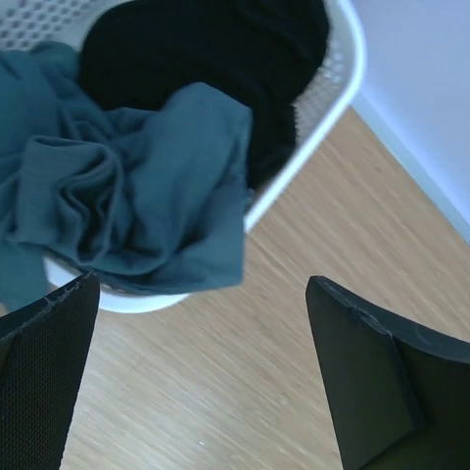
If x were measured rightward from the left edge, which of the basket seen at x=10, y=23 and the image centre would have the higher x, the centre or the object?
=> The centre
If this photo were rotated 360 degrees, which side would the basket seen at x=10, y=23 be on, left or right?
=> Left
